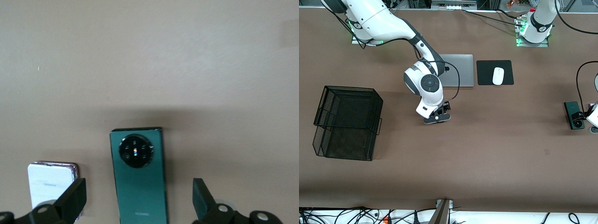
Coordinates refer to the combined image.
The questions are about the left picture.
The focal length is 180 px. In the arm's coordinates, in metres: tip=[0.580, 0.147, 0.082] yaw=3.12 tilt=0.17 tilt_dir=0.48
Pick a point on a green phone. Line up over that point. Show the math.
Green phone: pixel (138, 179)
Spot straight below the gripper: (151, 151)
Gap right in the picture ≈ -0.019 m
Gap up in the picture ≈ -0.042 m
Picture right, in the arm's axes = (cos(yaw), sin(yaw)) = (cos(3.12), sin(3.12)) = (-1.000, 0.022)
Picture up, in the arm's axes = (-sin(yaw), cos(yaw)) = (-0.022, -1.000)
Move = gap right × picture right + gap up × picture up = -0.019 × (-1.000, 0.022) + (-0.042) × (-0.022, -1.000) = (0.020, 0.042) m
Target = tip + move = (0.580, 0.147) + (0.020, 0.042) = (0.600, 0.189) m
Distance to move = √(0.020² + 0.042²) = 0.047 m
Lined up before the move (within 0.02 m)? 0.047 ≥ 0.02, so no
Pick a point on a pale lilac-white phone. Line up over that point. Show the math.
Pale lilac-white phone: pixel (51, 181)
Spot straight below the gripper: (151, 151)
Gap right in the picture ≈ -0.148 m
Gap up in the picture ≈ -0.050 m
Picture right, in the arm's axes = (cos(yaw), sin(yaw)) = (cos(3.12), sin(3.12)) = (-1.000, 0.022)
Picture up, in the arm's axes = (-sin(yaw), cos(yaw)) = (-0.022, -1.000)
Move = gap right × picture right + gap up × picture up = -0.148 × (-1.000, 0.022) + (-0.050) × (-0.022, -1.000) = (0.149, 0.047) m
Target = tip + move = (0.580, 0.147) + (0.149, 0.047) = (0.729, 0.194) m
Distance to move = √(0.149² + 0.047²) = 0.156 m
Lined up before the move (within 0.02 m)? 0.156 ≥ 0.02, so no
